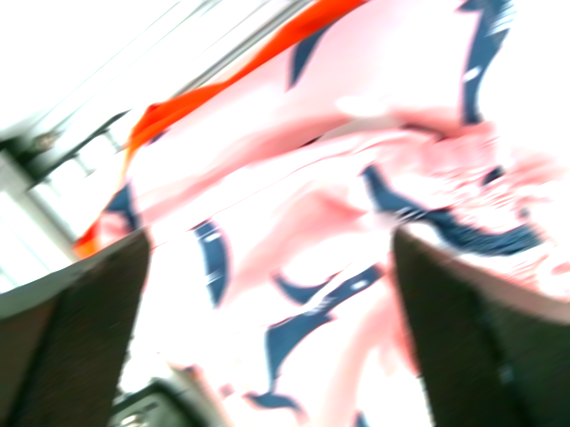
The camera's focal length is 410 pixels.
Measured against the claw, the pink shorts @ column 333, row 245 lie right.
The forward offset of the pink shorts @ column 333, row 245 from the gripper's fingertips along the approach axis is 20 mm.
